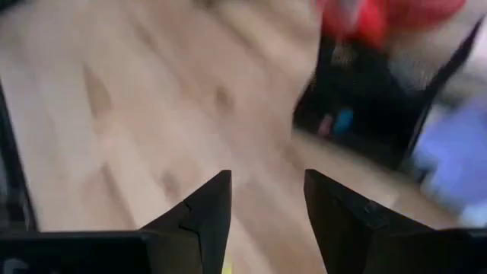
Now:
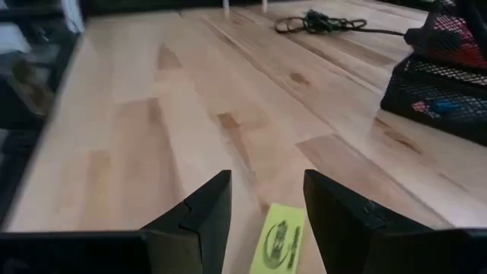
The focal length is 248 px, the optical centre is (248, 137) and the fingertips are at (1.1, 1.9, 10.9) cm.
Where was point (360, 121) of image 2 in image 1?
[273, 156]
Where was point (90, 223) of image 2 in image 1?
out of view
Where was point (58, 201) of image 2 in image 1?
out of view
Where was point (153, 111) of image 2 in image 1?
[109, 183]
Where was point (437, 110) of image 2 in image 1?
[340, 122]
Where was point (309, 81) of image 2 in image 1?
[232, 99]
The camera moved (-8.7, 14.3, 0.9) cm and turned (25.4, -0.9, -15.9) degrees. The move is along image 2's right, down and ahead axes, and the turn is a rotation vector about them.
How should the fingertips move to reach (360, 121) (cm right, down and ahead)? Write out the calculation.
Same point in image 1: (273, 156)
Lens distortion: small
Without the rotation = (273, 156) rotated by (-25.4, 0.9, 15.9) degrees = (257, 286)
Disparity in y = 286 − 121 = 165 px
Pixels from centre = 286 − 137 = 149 px
Depth = (focal length × move down − pixels from centre × move ahead) / disparity = (248 × 14.3 − 149 × 0.9) / 165 = (3546.4 − 134.1) / 165 = 3412.3 / 165 = 20.7 cm
Right of the camera = (x − centre x) × depth / focal length = (360 − 248) × 20.7 / 248 = 9.3 cm
Down from the camera = (y − centre y) × depth / focal length = (121 − 137) × 20.7 / 248 = -1.3 cm
From the fingertips = (right, down, depth) − fingertips = (9.3, -1.3, 20.7) − (1.1, 1.9, 10.9) = (8.2, -3.2, 9.8) cm
Would closing now pinch that exact spot? no
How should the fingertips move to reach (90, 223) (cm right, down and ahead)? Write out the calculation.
Same point in image 1: out of view, so can't triangulate
Depth ≈ 13.6 cm
Right of the camera ≈ -8.8 cm
Down from the camera ≈ 4.8 cm
From the fingertips = (right, down, depth) − fingertips = (-8.8, 4.8, 13.6) − (1.1, 1.9, 10.9) = (-9.9, 2.9, 2.7) cm
Would closing now pinch that exact spot? no
